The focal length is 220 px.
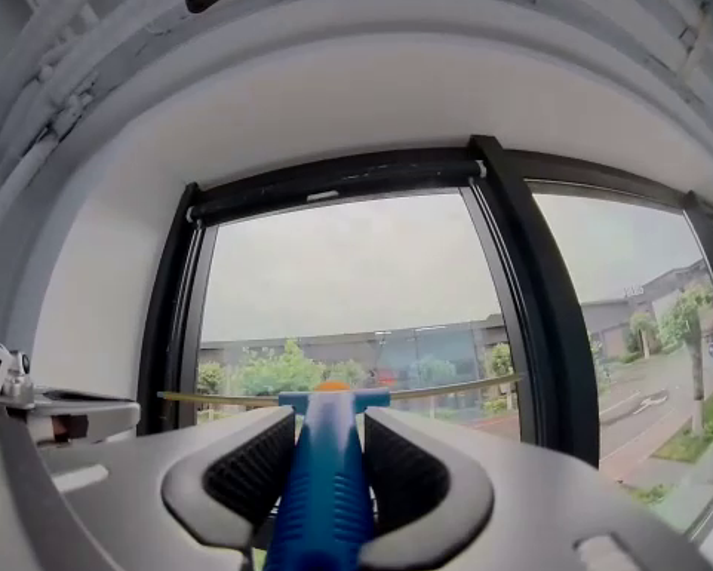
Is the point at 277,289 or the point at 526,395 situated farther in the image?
the point at 277,289

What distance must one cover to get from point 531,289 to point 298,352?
1.777 feet

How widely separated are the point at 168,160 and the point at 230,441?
0.799 m

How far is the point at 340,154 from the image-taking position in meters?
0.614

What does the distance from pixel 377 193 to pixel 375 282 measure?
23.1 cm

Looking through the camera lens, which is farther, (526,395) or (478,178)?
(478,178)

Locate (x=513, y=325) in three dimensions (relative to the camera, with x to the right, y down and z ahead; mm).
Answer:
(334, 80, 426)

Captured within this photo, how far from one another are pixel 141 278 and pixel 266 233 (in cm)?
37.1

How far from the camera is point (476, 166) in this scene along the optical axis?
1.733 ft

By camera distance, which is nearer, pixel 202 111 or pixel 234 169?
pixel 202 111

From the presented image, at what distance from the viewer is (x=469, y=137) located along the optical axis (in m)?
0.572

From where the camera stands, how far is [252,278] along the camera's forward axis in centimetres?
60.0

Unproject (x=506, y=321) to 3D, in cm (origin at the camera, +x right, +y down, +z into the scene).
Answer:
(32.8, 7.3, 44.5)

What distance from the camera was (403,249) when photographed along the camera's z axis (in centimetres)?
59.3

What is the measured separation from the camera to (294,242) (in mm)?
630

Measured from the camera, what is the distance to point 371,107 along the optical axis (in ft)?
1.593

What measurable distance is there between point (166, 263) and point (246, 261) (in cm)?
22.8

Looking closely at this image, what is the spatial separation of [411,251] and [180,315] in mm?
624

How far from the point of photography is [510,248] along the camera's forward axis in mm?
458

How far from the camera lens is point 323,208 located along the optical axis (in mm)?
661

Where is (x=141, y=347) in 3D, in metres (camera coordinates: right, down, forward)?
(-0.499, 0.140, 0.374)
